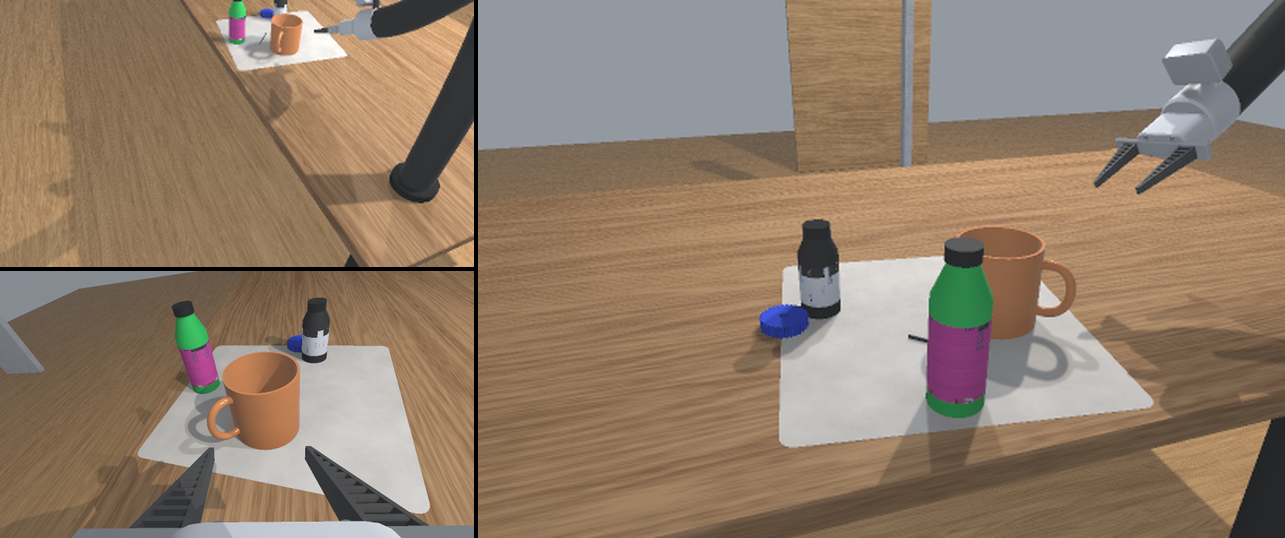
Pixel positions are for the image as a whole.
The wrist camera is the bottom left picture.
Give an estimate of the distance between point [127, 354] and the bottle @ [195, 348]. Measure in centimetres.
202.5
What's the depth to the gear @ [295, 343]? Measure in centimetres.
47.1
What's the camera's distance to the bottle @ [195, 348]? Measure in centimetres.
36.2
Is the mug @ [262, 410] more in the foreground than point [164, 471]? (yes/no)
Yes
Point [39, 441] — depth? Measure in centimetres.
139.6
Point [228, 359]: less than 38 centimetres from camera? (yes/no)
No
